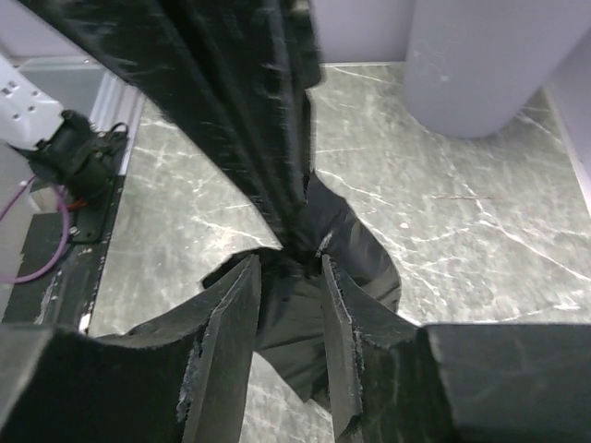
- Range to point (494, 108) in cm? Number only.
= 52.4
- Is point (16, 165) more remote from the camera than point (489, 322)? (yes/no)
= yes
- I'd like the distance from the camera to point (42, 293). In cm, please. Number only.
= 49.8
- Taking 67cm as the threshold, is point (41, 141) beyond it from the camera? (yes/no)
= no
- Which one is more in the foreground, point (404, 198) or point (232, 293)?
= point (232, 293)
